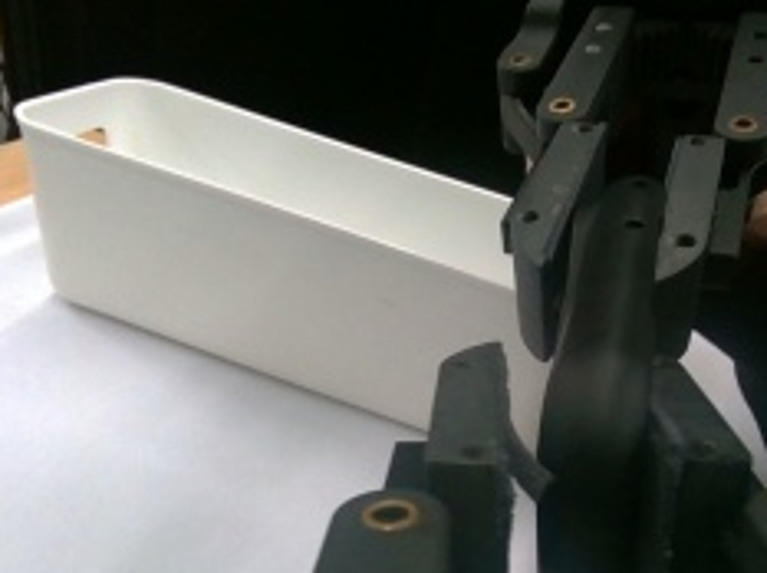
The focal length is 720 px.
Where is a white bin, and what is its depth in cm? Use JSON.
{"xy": [264, 242], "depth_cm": 30.9}
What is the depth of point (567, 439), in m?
0.082
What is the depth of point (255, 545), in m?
0.278
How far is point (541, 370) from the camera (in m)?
0.315
